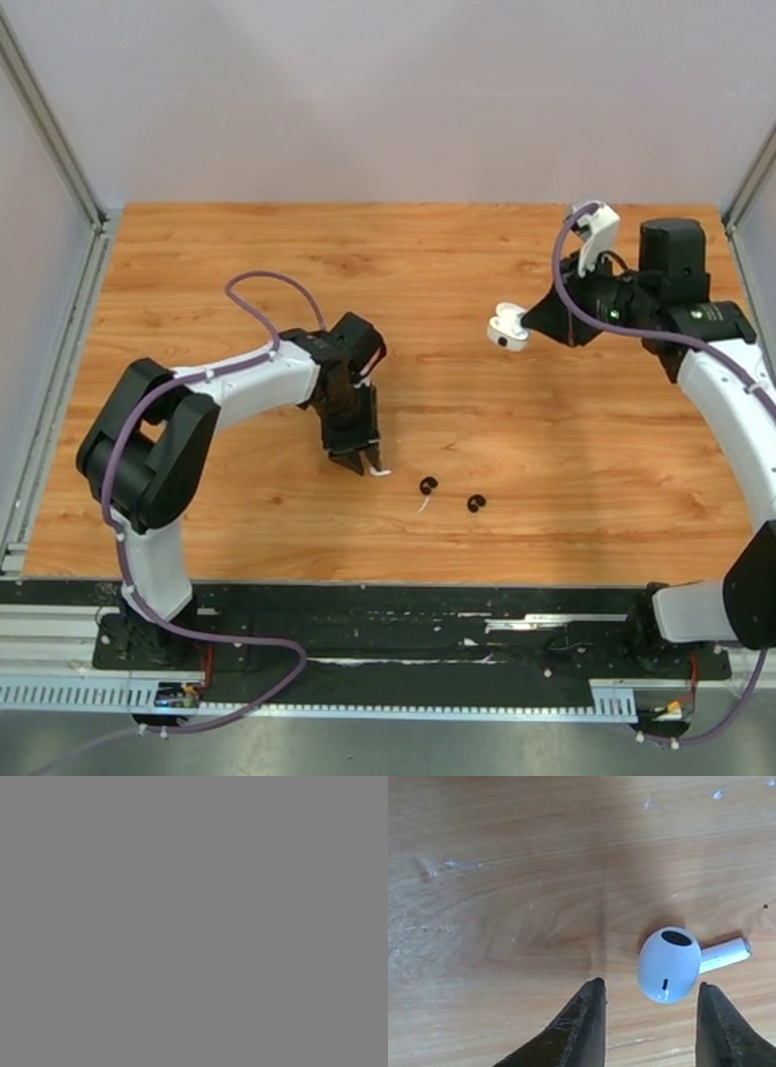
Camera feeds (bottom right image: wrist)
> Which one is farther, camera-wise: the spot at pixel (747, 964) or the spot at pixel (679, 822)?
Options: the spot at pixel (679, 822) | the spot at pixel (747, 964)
the spot at pixel (747, 964)
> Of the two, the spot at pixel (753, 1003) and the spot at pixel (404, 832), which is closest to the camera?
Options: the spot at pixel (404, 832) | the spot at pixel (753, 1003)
the spot at pixel (404, 832)
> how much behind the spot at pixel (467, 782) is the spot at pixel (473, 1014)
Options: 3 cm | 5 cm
5 cm
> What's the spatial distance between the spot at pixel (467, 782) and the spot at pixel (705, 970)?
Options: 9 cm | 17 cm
9 cm
